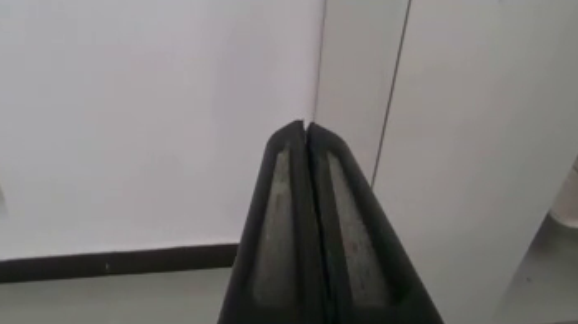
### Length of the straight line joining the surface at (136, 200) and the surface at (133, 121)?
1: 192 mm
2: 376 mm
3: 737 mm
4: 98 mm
1

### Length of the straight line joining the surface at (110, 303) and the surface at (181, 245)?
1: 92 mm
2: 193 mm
2

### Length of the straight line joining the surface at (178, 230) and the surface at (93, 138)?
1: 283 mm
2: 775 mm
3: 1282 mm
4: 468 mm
1

